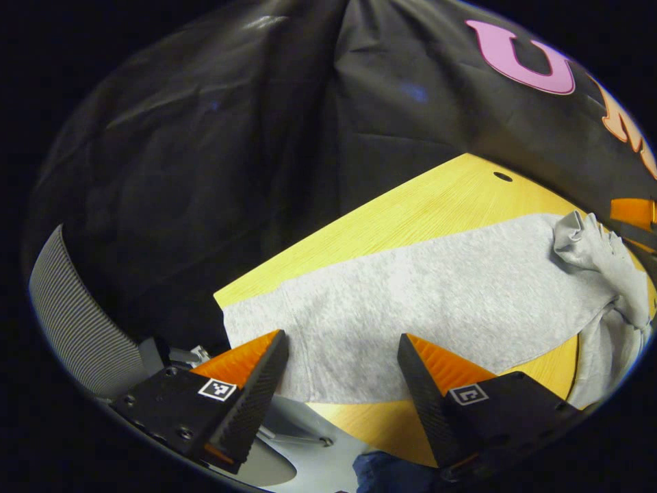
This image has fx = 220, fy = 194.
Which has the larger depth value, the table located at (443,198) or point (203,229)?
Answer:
point (203,229)
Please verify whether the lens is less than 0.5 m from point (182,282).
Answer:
yes
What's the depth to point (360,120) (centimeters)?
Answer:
around 55.1 cm
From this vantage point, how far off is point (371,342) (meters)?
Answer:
around 0.147 m
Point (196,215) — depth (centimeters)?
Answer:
around 34.0 cm
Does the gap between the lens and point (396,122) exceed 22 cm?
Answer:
yes
